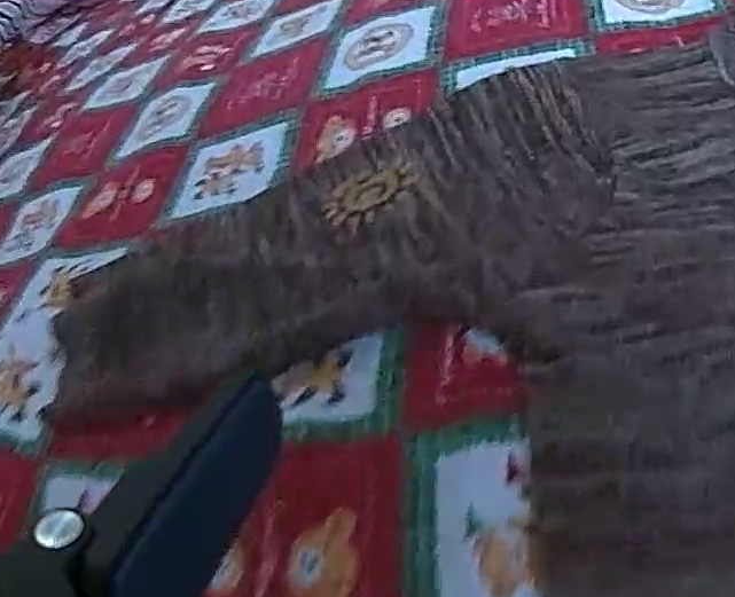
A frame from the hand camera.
Is pixel (342, 210) farther from the camera than pixel (710, 332), or is it the other way around?
Answer: pixel (342, 210)
Is pixel (549, 385) farther from the camera than pixel (667, 84), or is it the other way around?
Answer: pixel (667, 84)
Is pixel (663, 234) farther from the camera than pixel (725, 91), or is it the other way around?
Answer: pixel (725, 91)
